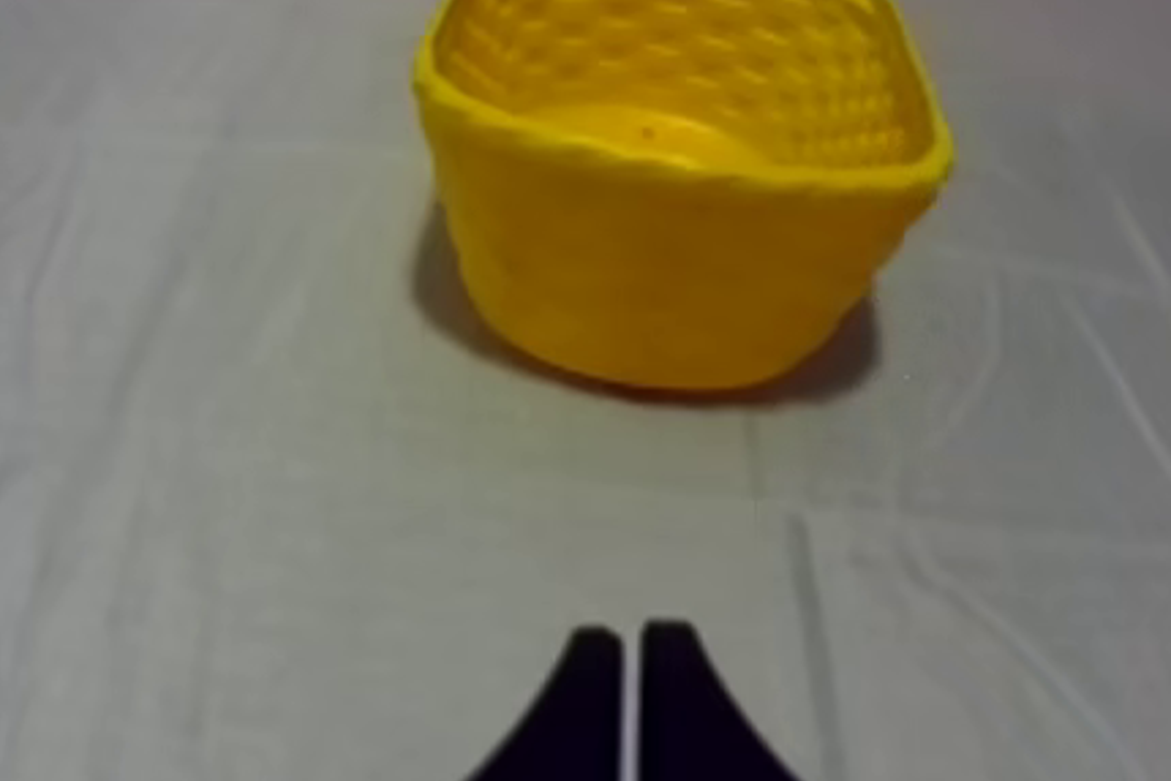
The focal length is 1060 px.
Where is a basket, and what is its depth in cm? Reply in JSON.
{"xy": [676, 167], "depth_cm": 28.9}
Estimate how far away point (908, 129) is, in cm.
38.0
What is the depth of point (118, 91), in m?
0.437
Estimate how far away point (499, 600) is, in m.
0.306
